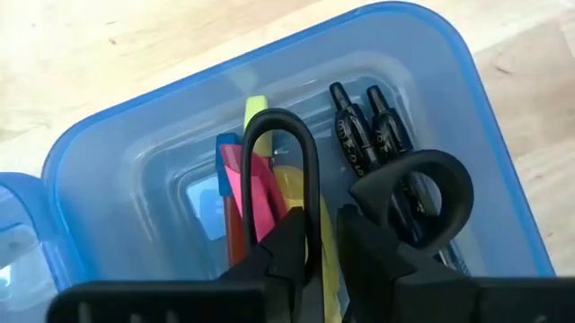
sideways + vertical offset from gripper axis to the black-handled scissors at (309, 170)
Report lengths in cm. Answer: left: 0.4 cm, then up: 2.1 cm
